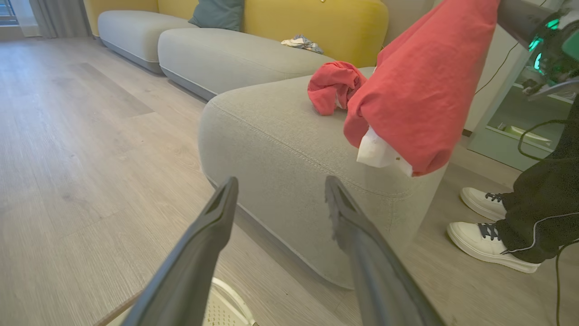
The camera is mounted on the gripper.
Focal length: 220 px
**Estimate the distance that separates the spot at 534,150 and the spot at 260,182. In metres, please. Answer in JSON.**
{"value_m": 1.633}

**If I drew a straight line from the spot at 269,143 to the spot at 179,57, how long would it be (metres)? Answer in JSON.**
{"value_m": 1.234}

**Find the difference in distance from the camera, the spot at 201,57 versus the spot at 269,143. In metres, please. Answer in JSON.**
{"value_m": 0.760}

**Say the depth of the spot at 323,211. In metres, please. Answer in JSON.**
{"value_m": 0.384}

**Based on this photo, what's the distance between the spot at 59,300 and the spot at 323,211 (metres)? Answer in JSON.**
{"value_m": 0.590}

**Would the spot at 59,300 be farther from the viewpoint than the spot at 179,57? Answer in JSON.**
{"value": false}

